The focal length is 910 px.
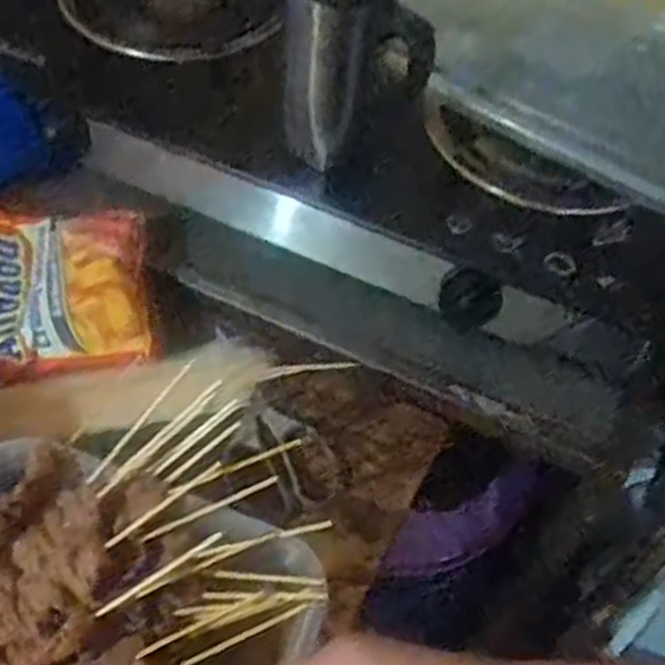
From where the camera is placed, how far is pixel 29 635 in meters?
0.525

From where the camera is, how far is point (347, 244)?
2.650 ft

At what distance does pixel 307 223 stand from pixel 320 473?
234 millimetres

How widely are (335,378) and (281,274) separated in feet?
0.390

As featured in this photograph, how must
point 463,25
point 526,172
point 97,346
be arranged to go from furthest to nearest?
1. point 463,25
2. point 526,172
3. point 97,346

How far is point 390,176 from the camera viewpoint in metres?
0.767

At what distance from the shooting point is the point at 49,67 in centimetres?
89.3

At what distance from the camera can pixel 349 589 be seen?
67.1 cm

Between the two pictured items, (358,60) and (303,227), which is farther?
(303,227)

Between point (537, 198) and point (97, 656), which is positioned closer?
point (97, 656)

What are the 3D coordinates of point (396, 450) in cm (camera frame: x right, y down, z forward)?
(5.2, 9.7, 74.9)

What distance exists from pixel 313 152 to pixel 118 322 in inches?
8.69

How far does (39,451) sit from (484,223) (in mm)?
418

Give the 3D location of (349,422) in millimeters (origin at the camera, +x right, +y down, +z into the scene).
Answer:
(14, 76, 761)

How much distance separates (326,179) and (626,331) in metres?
0.288

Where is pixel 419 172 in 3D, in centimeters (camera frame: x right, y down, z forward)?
(7.2, -13.3, 76.9)

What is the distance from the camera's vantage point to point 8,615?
0.527 m

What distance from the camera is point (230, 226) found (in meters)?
0.845

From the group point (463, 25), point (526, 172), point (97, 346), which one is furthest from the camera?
point (463, 25)

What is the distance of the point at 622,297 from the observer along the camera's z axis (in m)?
0.780

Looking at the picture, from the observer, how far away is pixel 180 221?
0.858m

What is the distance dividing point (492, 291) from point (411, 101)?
0.571ft

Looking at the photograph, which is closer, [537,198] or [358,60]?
[358,60]
